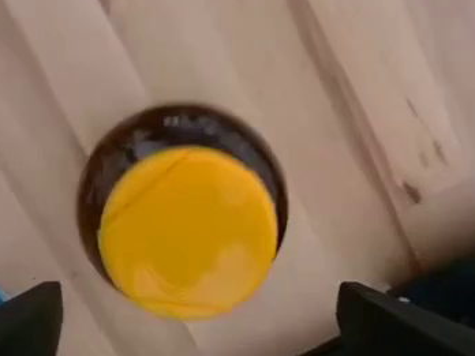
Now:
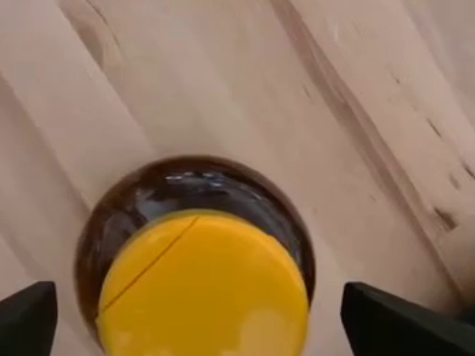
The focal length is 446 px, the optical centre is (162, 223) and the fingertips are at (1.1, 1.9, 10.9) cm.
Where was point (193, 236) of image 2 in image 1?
[184, 166]
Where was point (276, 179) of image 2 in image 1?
[263, 135]
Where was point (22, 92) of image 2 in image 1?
[29, 30]
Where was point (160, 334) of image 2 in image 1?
[151, 247]
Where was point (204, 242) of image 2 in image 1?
[193, 173]
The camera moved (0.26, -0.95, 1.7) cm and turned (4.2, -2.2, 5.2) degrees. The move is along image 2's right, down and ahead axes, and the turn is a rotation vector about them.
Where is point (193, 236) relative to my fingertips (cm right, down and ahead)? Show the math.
Match in image 1: (184, 166)
Lens distortion: small
Without the rotation = (184, 166) rotated by (-4.2, 2.2, -5.2) degrees = (197, 196)
Shift in y = 196 − 236 = -40 px
Pixels from centre = 196 − 223 = -27 px
Depth = (focal length × move down − pixels from centre × move ahead) / shift = (446 × (-0.95) − (-27) × 1.7) / (-40) = (-423.7 − (-45.9)) / (-40) = -377.8 / (-40) = 9.4 cm
Right of the camera = (x − centre x) × depth / focal length = (193 − 162) × 9.4 / 446 = 0.7 cm
Down from the camera = (y − centre y) × depth / focal length = (236 − 223) × 9.4 / 446 = 0.3 cm
From the fingertips = (right, down, depth) − fingertips = (0.7, 0.3, 9.4) − (1.1, 1.9, 10.9) = (-0.4, -1.6, -1.5) cm
Between the fingers? no
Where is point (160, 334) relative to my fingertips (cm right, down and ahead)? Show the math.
Match in image 1: (151, 247)
Lens distortion: small
Without the rotation = (151, 247) rotated by (-4.2, 2.2, -5.2) degrees = (172, 280)
Shift in y = 280 − 334 = -54 px
Pixels from centre = 280 − 223 = 57 px
Depth = (focal length × move down − pixels from centre × move ahead) / shift = (446 × (-0.95) − 57 × 1.7) / (-54) = (-423.7 − 96.9) / (-54) = -520.6 / (-54) = 9.6 cm
Right of the camera = (x − centre x) × depth / focal length = (160 − 162) × 9.6 / 446 = 0.0 cm
Down from the camera = (y − centre y) × depth / focal length = (334 − 223) × 9.6 / 446 = 2.4 cm
From the fingertips = (right, down, depth) − fingertips = (0.0, 2.4, 9.6) − (1.1, 1.9, 10.9) = (-1.1, 0.5, -1.3) cm
Between the fingers? yes
